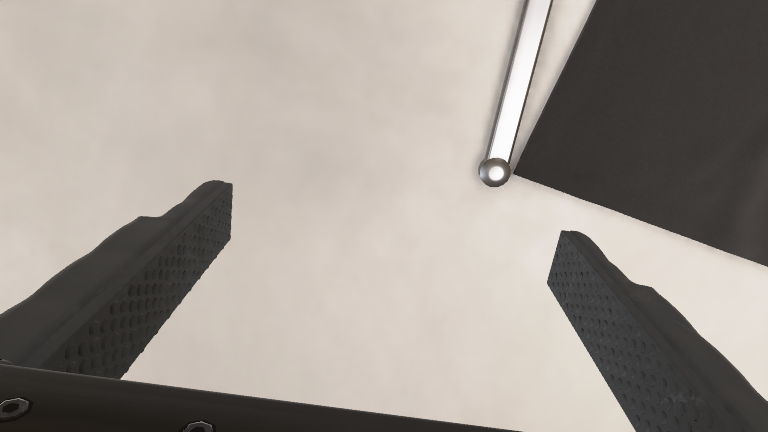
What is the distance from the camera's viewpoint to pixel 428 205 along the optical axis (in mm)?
387

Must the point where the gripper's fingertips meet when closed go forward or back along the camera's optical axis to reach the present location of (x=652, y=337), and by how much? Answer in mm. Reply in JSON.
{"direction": "back", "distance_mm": 75}

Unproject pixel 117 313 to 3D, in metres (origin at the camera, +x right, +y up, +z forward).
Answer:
(-0.061, -0.022, 0.119)

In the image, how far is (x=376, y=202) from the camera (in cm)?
38.7

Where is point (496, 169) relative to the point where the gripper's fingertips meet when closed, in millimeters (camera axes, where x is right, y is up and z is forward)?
(75, 40, 158)

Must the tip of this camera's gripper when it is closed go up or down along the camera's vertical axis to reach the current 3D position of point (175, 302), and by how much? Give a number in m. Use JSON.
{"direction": "down", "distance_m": 0.018}

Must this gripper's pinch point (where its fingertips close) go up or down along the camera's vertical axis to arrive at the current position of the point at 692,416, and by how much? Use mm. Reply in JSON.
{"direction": "down", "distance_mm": 36}

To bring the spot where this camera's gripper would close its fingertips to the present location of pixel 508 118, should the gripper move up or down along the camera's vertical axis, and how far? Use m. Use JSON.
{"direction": "up", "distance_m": 0.074}

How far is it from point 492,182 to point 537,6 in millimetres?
118

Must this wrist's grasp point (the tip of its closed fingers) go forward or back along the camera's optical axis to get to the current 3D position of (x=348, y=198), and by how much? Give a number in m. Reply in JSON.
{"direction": "forward", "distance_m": 0.178}

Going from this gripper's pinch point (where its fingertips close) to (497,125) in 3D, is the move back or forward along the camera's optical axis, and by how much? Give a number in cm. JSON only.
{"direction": "forward", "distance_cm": 15.1}

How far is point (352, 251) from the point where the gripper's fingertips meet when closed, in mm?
196

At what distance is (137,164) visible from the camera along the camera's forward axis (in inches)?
14.97

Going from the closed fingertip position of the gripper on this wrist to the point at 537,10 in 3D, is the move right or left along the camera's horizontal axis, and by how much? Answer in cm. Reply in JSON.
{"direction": "right", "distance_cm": 9.4}

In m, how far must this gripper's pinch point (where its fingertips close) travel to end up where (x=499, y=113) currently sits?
0.183

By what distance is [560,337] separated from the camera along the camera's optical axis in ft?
1.388

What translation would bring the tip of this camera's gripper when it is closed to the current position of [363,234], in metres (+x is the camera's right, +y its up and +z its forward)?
(-0.020, -0.007, 0.188)

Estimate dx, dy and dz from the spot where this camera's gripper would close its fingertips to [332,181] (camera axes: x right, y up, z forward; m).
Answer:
(-0.042, 0.033, 0.174)
